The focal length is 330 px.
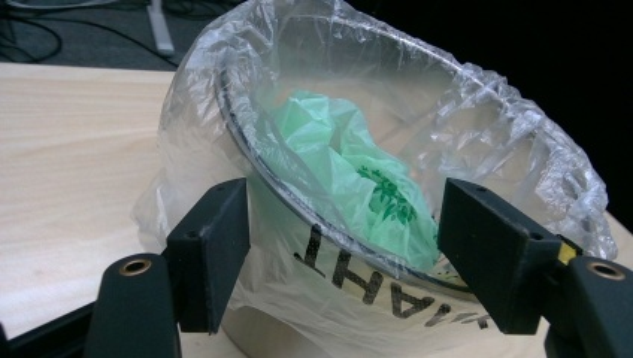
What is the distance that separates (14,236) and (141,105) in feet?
0.503

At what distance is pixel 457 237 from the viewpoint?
91 millimetres

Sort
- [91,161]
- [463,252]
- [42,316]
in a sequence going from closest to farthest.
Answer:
[463,252] → [42,316] → [91,161]

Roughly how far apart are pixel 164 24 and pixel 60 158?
1.722m

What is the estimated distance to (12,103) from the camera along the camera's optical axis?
26.7 cm

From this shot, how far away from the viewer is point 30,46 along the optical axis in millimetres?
1304

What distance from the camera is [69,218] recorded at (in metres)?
0.221

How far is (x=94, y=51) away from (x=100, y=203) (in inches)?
60.61

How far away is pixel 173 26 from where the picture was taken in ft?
5.633

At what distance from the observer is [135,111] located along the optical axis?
304mm

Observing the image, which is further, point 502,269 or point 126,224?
point 126,224

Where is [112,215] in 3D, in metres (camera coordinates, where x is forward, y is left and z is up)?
(0.232, 0.147, -0.026)

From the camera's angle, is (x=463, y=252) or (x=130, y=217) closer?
(x=463, y=252)

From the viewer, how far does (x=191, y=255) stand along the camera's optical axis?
0.064m

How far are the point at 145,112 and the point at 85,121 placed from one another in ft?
0.160

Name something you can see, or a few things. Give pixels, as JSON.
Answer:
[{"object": "green bag", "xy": [336, 157]}, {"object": "bin wall", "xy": [359, 275]}, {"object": "liner", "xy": [448, 96]}]

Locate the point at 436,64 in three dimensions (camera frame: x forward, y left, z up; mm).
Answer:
(207, -77, 74)

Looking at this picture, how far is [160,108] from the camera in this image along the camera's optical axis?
31.5cm
